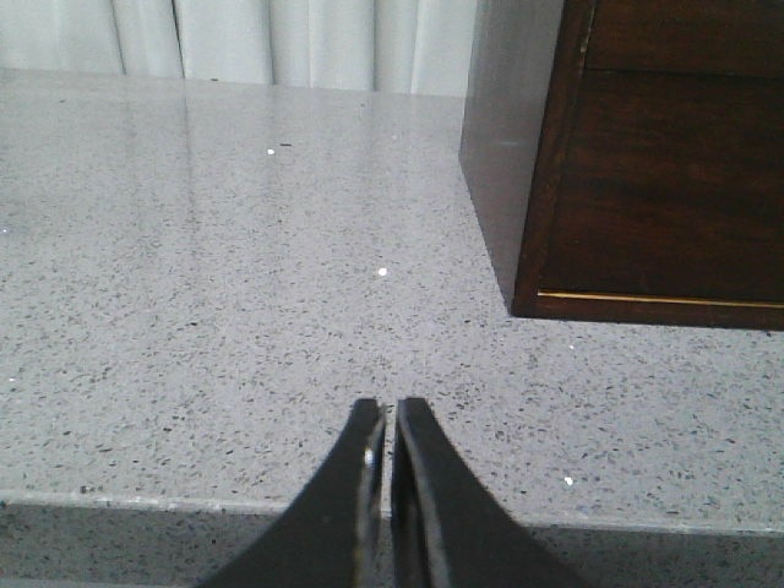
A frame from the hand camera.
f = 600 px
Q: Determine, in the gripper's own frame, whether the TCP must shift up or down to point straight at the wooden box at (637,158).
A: up
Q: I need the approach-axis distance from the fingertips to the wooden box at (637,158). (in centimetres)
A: 16.1cm
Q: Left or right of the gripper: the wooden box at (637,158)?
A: right
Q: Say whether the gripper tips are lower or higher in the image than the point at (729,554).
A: higher
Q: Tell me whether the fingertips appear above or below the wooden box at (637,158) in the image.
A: below
